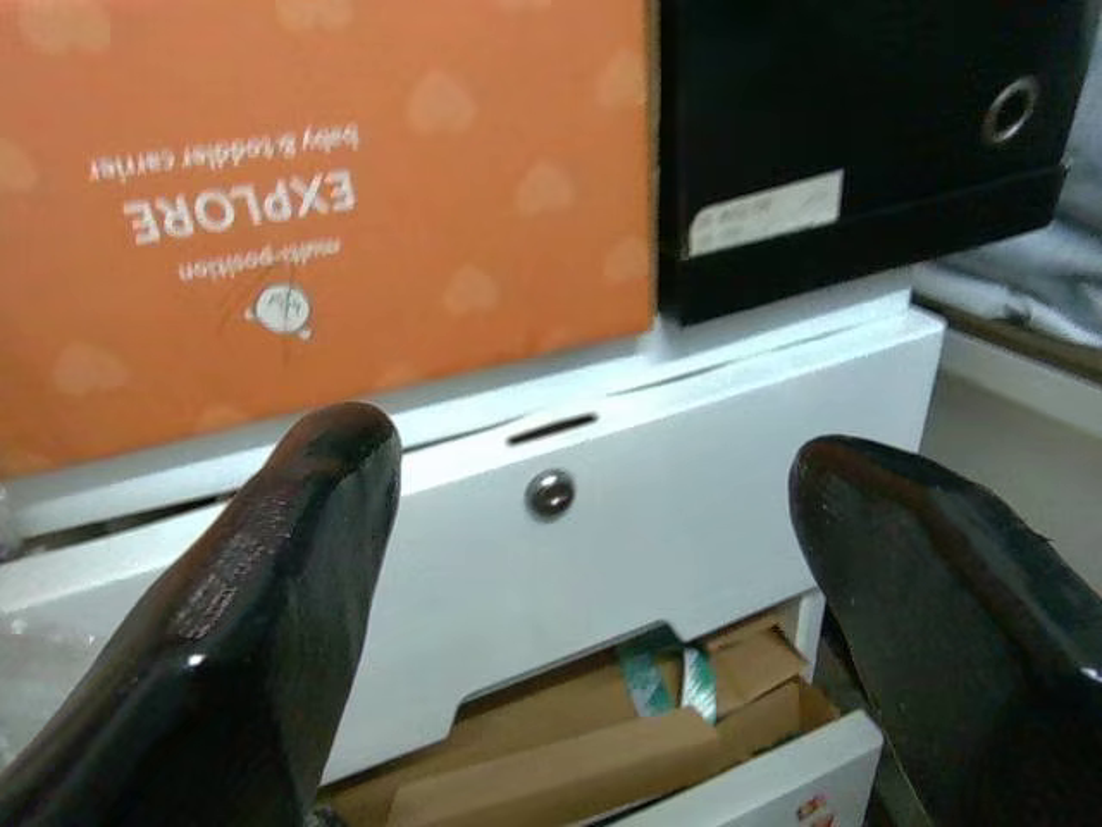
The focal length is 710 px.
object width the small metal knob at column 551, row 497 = 2.4 centimetres
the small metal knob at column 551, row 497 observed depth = 31.1 centimetres
